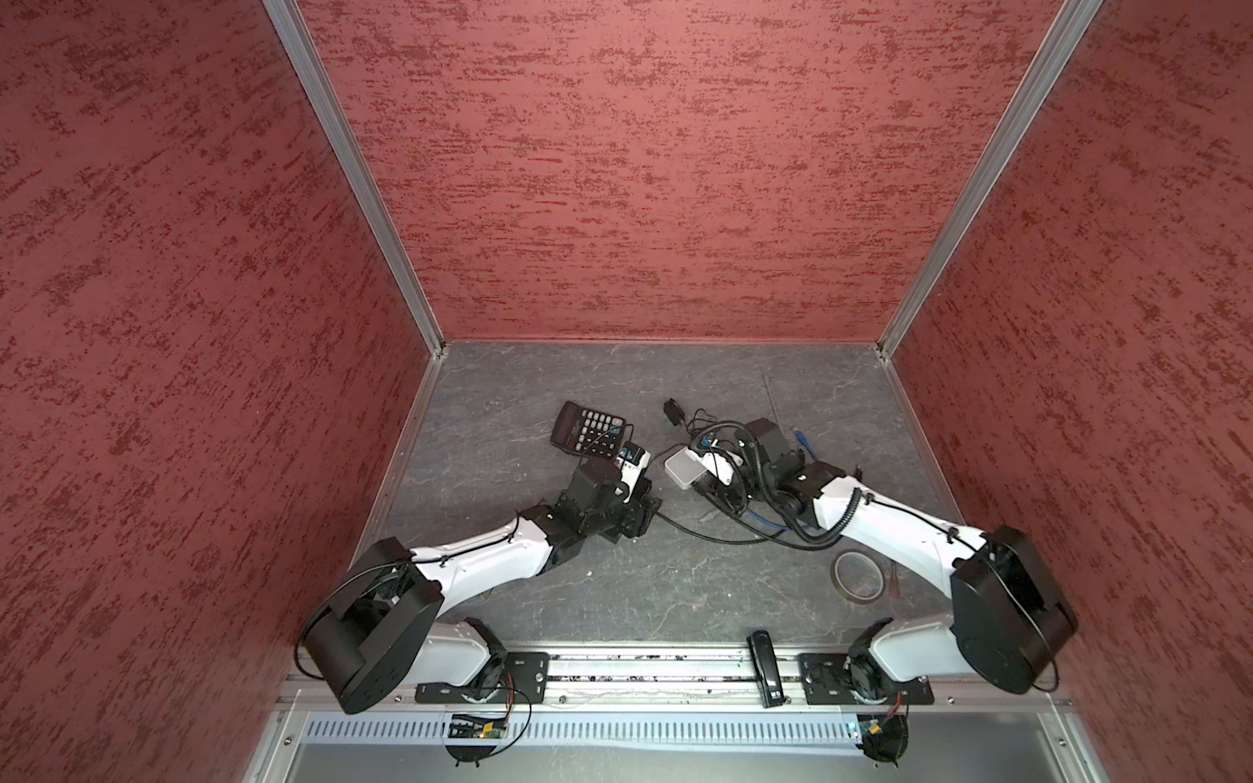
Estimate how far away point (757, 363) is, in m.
1.211
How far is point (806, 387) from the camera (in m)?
1.156
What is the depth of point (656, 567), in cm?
87.3
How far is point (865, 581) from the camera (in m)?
0.863
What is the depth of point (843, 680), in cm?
75.1
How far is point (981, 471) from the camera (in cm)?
94.2
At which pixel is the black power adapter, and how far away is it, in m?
(672, 410), 1.062 m
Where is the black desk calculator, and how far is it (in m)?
(579, 429), 1.037 m
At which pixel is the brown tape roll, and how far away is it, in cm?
(859, 577), 86.2 cm
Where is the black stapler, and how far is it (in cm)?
(767, 678), 72.2 cm
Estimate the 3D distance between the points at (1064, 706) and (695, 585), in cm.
60.5
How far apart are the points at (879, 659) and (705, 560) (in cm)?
31.8
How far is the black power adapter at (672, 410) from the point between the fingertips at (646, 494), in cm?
25.0
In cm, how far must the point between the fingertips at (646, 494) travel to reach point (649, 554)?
11.9
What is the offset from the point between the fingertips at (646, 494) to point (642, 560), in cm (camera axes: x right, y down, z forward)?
-0.7, 12.4, 1.0
